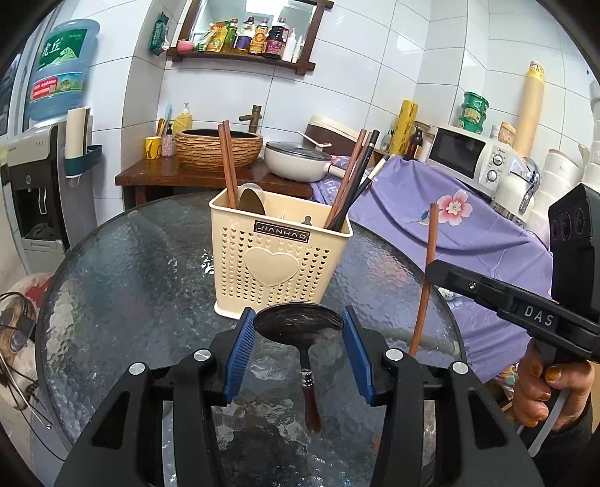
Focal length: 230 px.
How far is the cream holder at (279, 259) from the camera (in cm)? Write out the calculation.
Actual size ≈ 13.7 cm
Edges: (213, 255), (343, 248)
Apparent size = √((343 - 213)² + (255 - 248)²) = 130 px
Distance = focal length × actual size / apparent size = 230 × 13.7 / 130 = 24.2 cm
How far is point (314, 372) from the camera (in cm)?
25.0
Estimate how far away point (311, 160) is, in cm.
82.5
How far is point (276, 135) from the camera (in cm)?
114.8
